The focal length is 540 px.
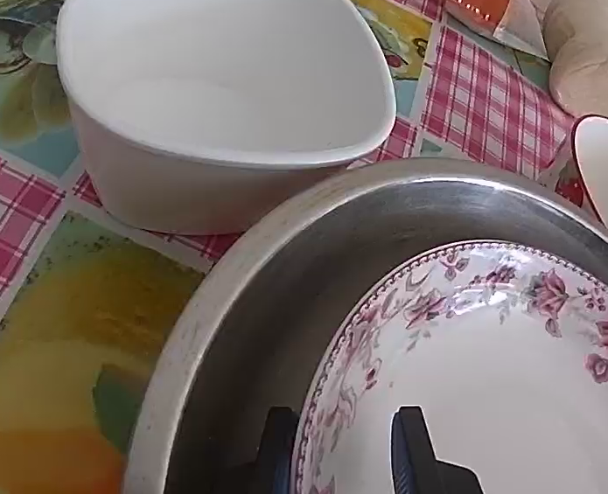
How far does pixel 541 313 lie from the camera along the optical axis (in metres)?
0.17

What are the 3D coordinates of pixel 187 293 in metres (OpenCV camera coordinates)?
(-0.039, 0.015, 0.178)

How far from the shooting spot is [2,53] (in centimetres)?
19.6

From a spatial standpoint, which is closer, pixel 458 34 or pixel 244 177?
pixel 244 177

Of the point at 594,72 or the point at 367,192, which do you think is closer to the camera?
the point at 367,192

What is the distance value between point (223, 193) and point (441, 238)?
0.07 meters

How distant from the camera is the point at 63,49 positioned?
13.0 centimetres

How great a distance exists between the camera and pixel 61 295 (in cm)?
16.0

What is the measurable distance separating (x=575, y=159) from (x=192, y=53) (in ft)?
0.55

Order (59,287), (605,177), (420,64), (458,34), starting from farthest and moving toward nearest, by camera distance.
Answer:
(458,34) → (420,64) → (605,177) → (59,287)

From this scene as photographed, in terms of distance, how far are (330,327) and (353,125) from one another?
7.4 cm

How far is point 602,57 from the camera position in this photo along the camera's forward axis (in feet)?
1.01

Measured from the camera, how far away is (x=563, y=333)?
0.18m

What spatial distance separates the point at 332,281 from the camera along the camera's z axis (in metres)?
0.13

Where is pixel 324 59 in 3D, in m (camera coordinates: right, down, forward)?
(0.007, -0.072, 0.197)

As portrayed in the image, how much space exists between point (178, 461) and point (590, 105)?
36.4cm

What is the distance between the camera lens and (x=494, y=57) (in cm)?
34.6

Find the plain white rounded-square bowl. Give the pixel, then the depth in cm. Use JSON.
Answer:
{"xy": [213, 105], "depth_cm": 22.1}
